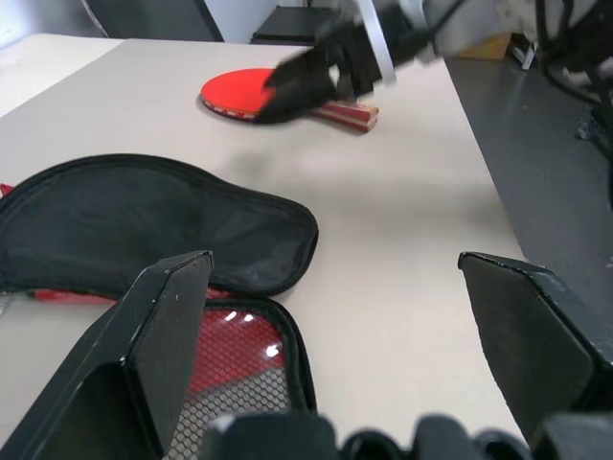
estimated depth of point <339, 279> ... 28.0cm
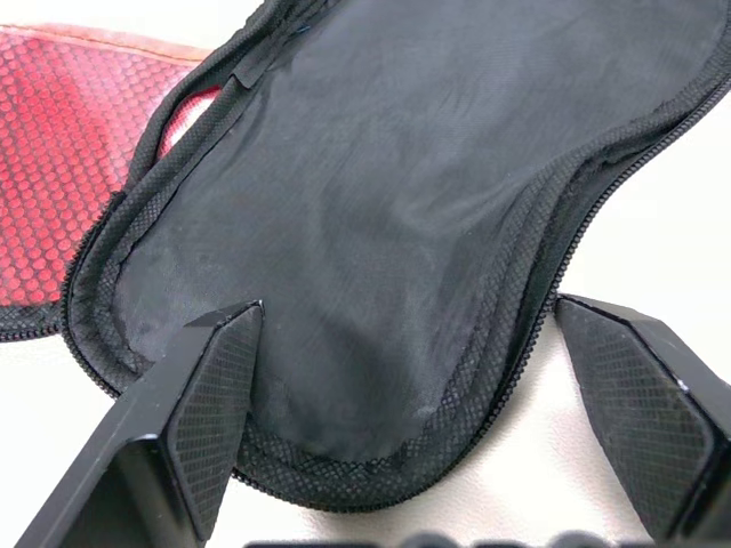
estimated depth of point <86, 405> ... 10.4cm
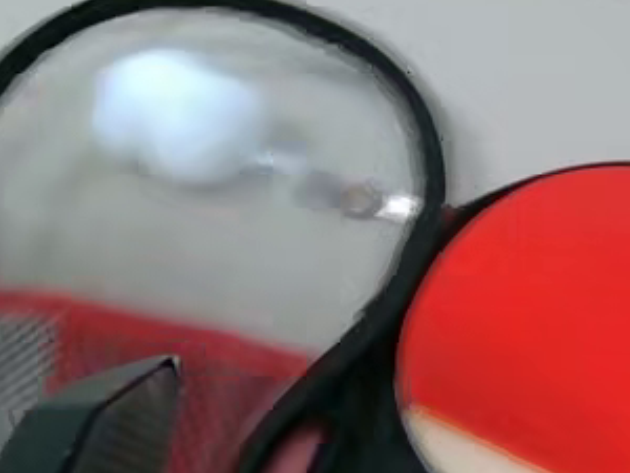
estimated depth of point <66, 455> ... 7.2cm
